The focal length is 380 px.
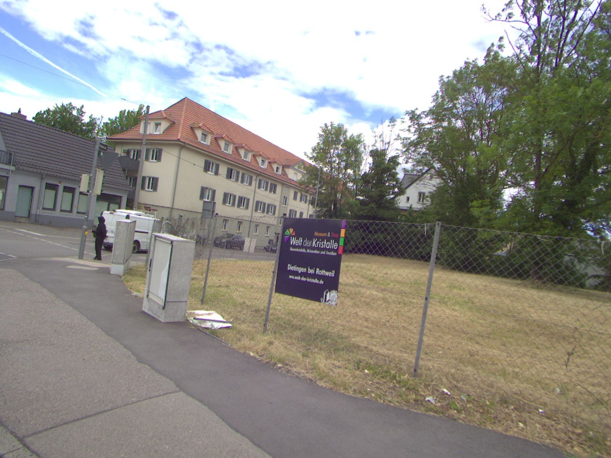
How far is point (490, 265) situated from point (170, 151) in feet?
99.2

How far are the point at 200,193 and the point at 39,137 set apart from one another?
608 inches

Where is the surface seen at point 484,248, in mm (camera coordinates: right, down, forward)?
(14450, 1559, 31334)

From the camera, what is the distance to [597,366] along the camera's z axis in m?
5.35

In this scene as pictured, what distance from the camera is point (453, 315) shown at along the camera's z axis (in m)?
7.61

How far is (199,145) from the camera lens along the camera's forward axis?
38390 millimetres

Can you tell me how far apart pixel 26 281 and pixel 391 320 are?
6.61 metres

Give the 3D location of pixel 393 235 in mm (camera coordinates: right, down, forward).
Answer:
(8213, 593, 35769)

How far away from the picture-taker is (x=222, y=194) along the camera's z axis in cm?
4306

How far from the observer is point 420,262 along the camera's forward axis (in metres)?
30.9

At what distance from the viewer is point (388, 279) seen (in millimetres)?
12062

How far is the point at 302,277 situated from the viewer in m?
4.87

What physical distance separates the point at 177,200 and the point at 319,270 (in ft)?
115

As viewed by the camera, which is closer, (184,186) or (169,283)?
(169,283)

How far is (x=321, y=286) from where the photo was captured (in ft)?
14.9

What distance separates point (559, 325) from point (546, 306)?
271 cm

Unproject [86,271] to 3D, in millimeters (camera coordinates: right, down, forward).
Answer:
(-5498, 1036, 9173)

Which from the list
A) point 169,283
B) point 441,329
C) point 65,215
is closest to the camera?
point 169,283

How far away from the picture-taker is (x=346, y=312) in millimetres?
6930

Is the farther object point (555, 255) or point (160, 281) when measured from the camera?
point (555, 255)

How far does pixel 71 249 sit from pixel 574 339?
18100 millimetres

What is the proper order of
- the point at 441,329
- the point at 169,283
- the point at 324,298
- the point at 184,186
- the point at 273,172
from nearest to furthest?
the point at 324,298 → the point at 169,283 → the point at 441,329 → the point at 184,186 → the point at 273,172
